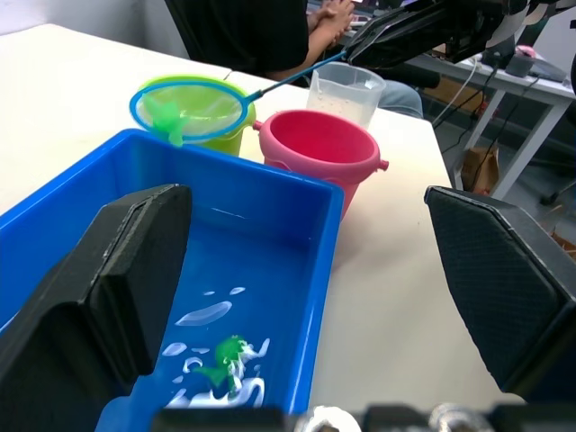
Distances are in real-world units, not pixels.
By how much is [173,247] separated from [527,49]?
157.1 centimetres

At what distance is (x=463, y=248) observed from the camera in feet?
0.254

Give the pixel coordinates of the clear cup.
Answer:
[346, 93]

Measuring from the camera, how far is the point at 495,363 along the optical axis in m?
0.069

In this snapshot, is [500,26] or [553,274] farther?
[500,26]

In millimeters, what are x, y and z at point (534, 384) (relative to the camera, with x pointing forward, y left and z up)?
(61, -43, -29)

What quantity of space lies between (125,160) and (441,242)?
241mm

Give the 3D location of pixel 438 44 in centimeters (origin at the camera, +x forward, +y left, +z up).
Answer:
(23.6, -10.2, 11.6)

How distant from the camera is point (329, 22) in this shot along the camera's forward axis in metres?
0.920

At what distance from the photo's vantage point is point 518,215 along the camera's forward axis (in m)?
0.068

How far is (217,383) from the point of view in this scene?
0.598 ft

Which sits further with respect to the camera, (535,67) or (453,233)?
(535,67)

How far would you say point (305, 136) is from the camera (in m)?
0.328

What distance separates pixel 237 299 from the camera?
0.234 m

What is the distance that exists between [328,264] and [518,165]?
122.4cm

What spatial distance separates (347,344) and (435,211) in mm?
166

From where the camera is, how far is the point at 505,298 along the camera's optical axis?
0.210 ft

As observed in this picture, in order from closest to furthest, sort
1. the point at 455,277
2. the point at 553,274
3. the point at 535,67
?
the point at 553,274
the point at 455,277
the point at 535,67
